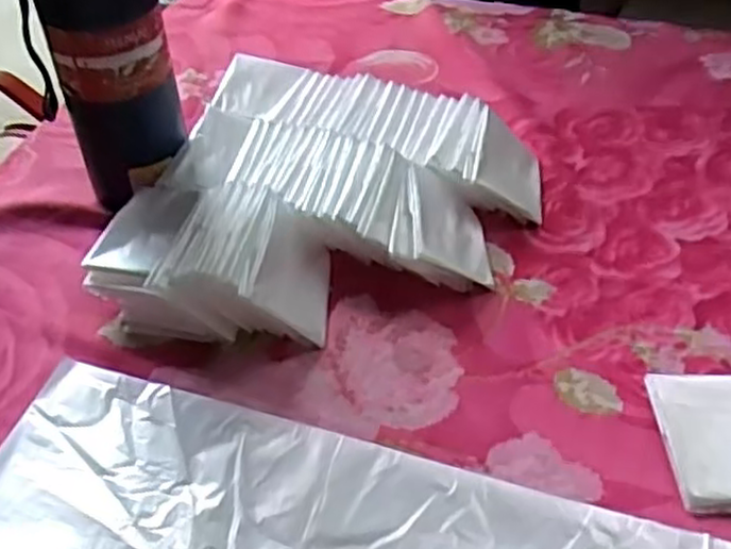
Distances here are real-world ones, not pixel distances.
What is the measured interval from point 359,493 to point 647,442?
0.165 metres

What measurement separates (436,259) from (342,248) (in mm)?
64

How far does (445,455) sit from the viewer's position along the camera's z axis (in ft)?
1.459

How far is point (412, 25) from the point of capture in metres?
0.779

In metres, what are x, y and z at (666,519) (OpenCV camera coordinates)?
(0.157, 0.128, 0.418)

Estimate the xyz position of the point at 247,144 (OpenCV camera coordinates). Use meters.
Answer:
(-0.085, -0.093, 0.575)

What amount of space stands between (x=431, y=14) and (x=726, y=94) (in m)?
0.285

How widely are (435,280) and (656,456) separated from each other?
0.174m

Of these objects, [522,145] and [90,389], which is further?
[522,145]

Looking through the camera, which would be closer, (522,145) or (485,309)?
(485,309)

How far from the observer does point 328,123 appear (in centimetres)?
59.2

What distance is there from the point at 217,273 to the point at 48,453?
0.446ft

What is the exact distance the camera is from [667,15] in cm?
127.7

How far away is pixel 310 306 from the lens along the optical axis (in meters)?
0.507

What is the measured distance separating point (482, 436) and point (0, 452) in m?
0.268

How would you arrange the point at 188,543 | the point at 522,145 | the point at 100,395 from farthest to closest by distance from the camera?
the point at 522,145
the point at 100,395
the point at 188,543

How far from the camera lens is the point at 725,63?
72.1 centimetres

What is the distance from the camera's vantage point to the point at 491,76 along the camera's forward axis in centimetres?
71.4

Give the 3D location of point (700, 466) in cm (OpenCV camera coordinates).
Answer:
(18.1, 10.3, 43.2)

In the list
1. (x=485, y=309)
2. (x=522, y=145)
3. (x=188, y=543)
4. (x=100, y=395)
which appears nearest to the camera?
(x=188, y=543)

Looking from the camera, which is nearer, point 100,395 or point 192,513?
point 192,513

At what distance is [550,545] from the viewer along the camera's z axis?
0.404 metres

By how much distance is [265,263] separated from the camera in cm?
49.9
